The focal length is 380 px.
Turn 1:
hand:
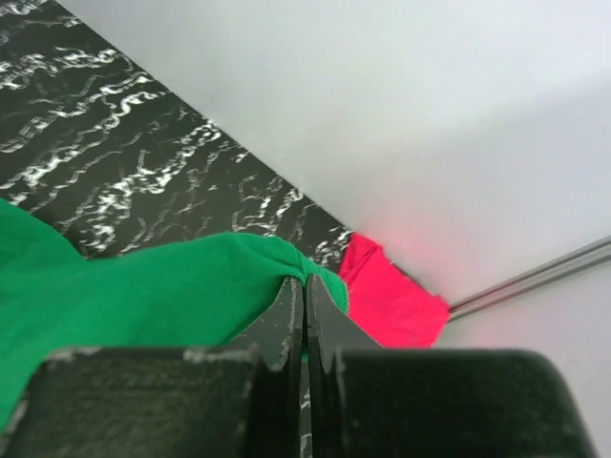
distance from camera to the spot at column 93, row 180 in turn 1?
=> The estimated depth of the spot at column 93, row 180 in turn 1 from the camera is 58.3 centimetres.
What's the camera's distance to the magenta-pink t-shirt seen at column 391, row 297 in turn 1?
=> The magenta-pink t-shirt seen at column 391, row 297 in turn 1 is at a depth of 70.7 centimetres.
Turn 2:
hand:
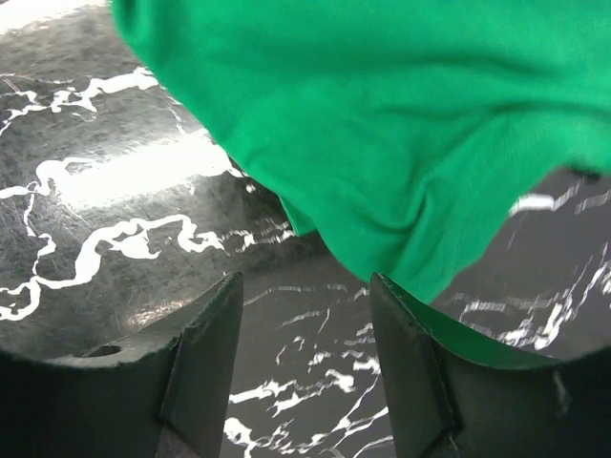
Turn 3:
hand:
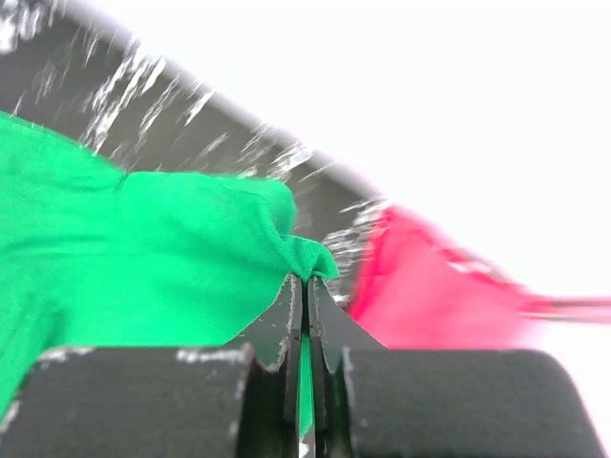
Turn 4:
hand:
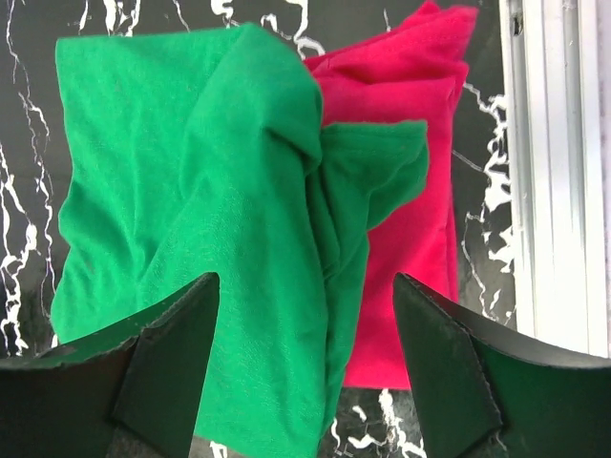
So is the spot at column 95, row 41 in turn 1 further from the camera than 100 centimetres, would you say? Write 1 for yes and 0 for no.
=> 0
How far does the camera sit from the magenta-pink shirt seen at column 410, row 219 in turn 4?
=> The distance from the camera to the magenta-pink shirt seen at column 410, row 219 in turn 4 is 20.1 centimetres.
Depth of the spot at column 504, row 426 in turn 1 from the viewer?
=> The range from the camera to the spot at column 504, row 426 in turn 1 is 3.0 centimetres.
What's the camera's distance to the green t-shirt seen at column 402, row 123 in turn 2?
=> The z-distance from the camera to the green t-shirt seen at column 402, row 123 in turn 2 is 17.9 centimetres.
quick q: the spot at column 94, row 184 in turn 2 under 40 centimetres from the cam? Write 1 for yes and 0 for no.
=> 1
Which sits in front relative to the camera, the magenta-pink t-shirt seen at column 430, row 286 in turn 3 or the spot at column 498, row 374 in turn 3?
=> For the magenta-pink t-shirt seen at column 430, row 286 in turn 3 versus the spot at column 498, row 374 in turn 3, closer to the camera is the spot at column 498, row 374 in turn 3.
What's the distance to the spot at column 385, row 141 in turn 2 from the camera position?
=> Looking through the camera, the spot at column 385, row 141 in turn 2 is about 18.1 centimetres away.
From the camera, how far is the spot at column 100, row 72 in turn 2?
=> The depth of the spot at column 100, row 72 in turn 2 is 17.2 centimetres.
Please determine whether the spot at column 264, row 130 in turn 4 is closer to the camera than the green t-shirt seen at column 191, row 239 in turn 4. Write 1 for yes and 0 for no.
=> 1
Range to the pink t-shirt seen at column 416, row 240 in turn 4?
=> The picture puts the pink t-shirt seen at column 416, row 240 in turn 4 at a depth of 20.2 centimetres.
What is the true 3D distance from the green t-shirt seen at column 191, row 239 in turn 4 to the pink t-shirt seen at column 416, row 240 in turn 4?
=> The direct distance between the green t-shirt seen at column 191, row 239 in turn 4 and the pink t-shirt seen at column 416, row 240 in turn 4 works out to 11.7 centimetres.
